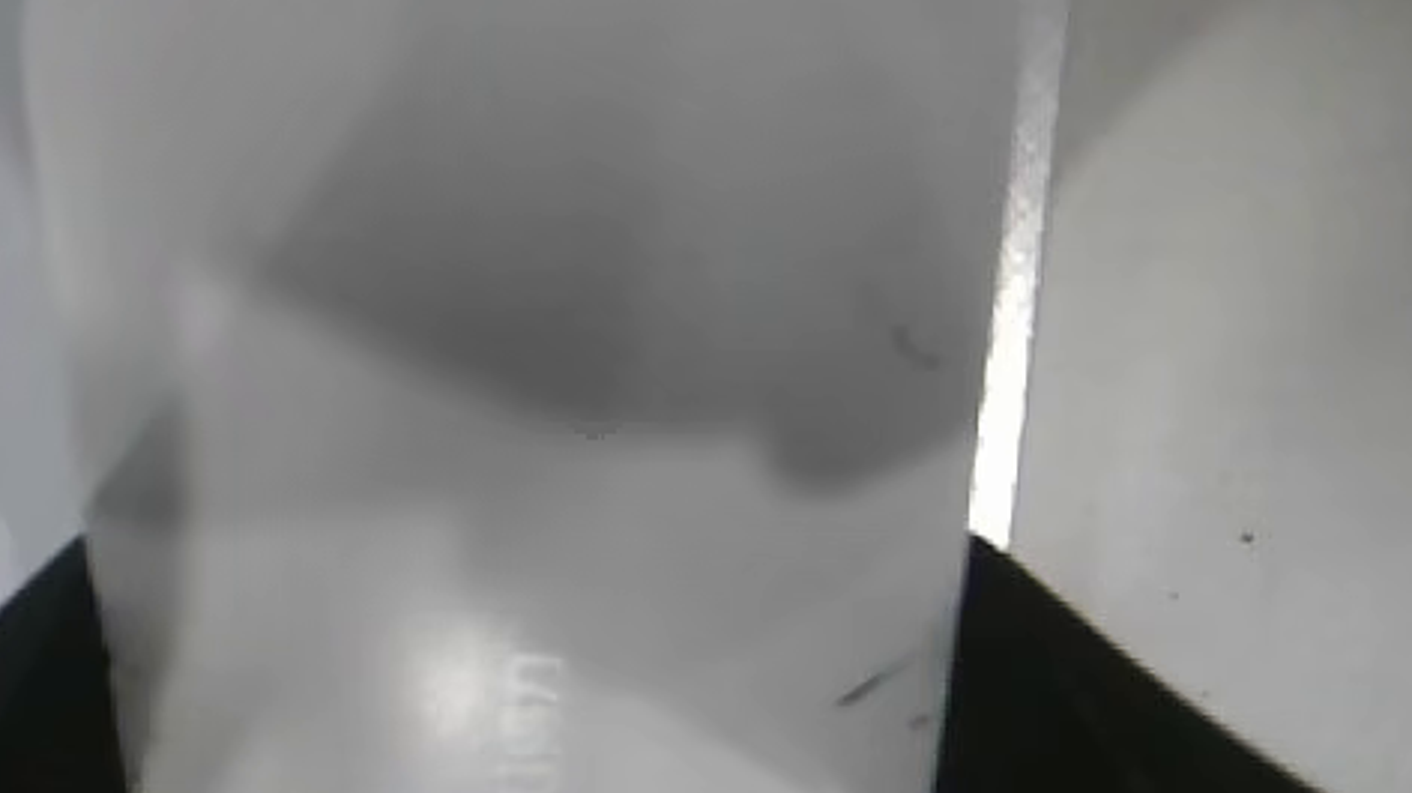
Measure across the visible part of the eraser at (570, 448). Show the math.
Physical span: about 6.0 cm
Edge pixels: (82, 448), (967, 448)
Span in pixels = 967 - 82 = 885 px
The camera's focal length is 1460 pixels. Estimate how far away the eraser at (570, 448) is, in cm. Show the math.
Distance from the camera = focal length * physical span / span in pixels = 1460 * 6.0 / 885 = 9.9 cm
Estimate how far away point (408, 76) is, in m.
0.093
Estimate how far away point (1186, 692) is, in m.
0.166
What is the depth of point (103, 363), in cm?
9.8
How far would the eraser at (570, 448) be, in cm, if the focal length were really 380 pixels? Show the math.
Distance from the camera = focal length * physical span / span in pixels = 380 * 6.0 / 885 = 2.6 cm
